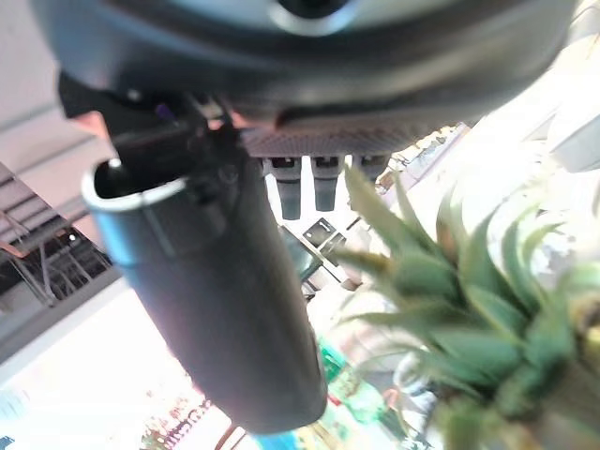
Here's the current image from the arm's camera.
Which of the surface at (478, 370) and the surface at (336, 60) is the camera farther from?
the surface at (478, 370)
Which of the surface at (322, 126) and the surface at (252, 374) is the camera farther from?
the surface at (252, 374)
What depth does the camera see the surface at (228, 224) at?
around 0.061 m
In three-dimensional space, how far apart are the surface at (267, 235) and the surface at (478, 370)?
around 0.156 m
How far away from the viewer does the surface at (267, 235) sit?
around 0.072 m
